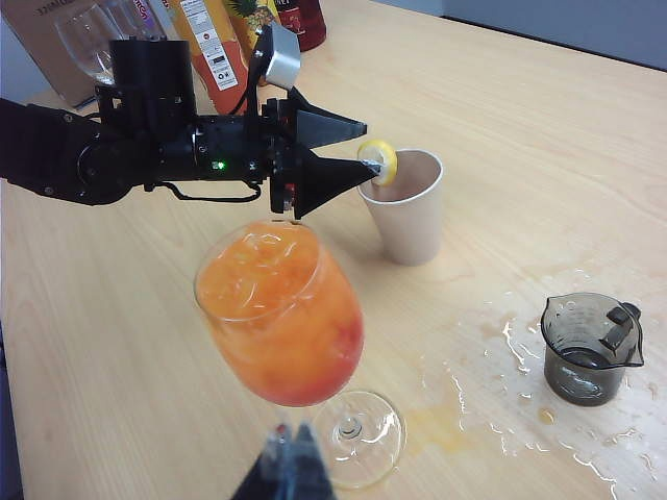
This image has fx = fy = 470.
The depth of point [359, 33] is 88 centimetres.
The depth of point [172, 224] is 62 centimetres.
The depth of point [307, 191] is 40 centimetres.
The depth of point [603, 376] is 30 centimetres.
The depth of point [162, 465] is 39 centimetres.
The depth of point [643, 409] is 33 centimetres.
